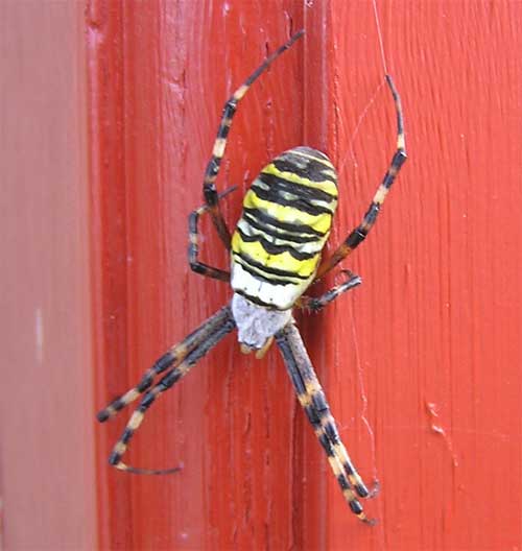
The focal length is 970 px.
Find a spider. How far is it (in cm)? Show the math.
Location: (268, 281)
Edges: (176, 469), (302, 30)
Apparent span = sqrt((302 - 176)^2 + (469 - 30)^2) = 457 px
Actual span: about 3.4 cm
Distance from the camera = focal length * actual span / apparent span = 970 * 3.4 / 457 = 7.2 cm
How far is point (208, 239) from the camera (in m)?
0.076
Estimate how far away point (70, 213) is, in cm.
7.8
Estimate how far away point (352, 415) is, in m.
0.073
